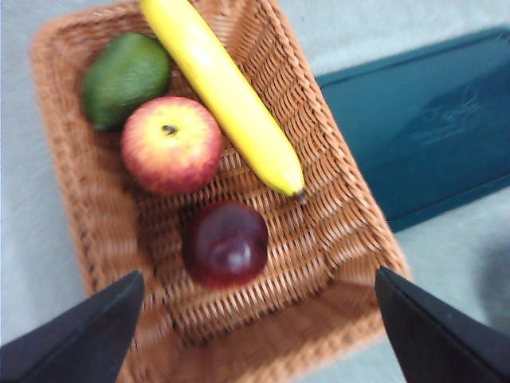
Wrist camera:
<question>To reach the brown wicker basket at pixel (334,263), which way would the yellow banana need to slide across the image, right or left?</question>
<answer>Right.</answer>
<question>Is the gripper located right or left of the green avocado in the camera view?</question>
<answer>Right.</answer>
<question>Find the dark maroon plum in the image. Is the brown wicker basket at pixel (334,263) to the right or left of it?</question>
<answer>Right.</answer>
